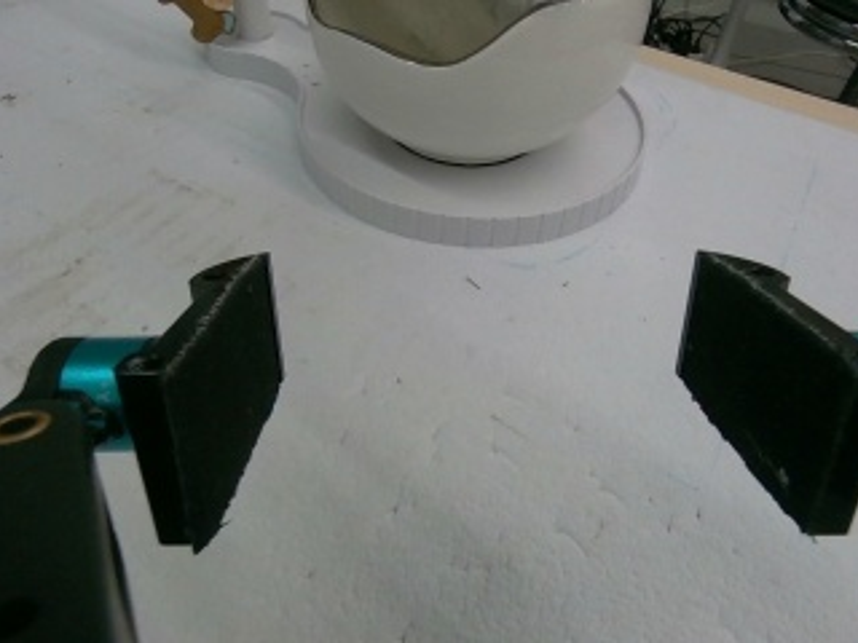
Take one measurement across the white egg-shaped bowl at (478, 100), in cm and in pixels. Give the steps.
True size: about 11.2 cm
Opposite edges: (328, 81), (620, 81)
Apparent size = 620 - 328 = 292 px
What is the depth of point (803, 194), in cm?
26.9
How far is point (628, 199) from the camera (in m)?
0.262
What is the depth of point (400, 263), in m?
0.229
